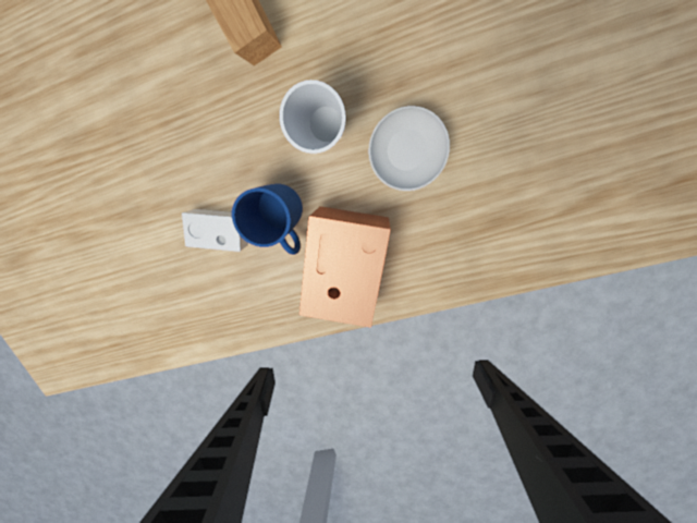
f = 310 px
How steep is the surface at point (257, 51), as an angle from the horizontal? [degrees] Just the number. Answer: 90
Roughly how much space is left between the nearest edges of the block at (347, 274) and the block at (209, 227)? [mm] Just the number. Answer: 104
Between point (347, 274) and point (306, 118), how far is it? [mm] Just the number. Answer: 207
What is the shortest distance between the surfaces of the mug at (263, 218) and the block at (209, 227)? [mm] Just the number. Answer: 16
